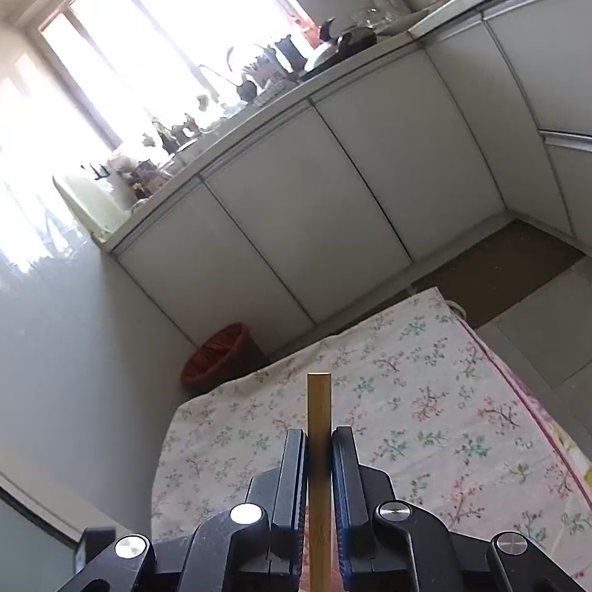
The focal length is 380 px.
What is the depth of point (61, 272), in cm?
83.2
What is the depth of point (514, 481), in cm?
32.7
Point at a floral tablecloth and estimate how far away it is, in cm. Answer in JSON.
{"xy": [411, 397], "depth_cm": 50.1}
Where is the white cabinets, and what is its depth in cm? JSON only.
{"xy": [319, 188], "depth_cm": 107.5}
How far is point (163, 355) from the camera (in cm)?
110.3
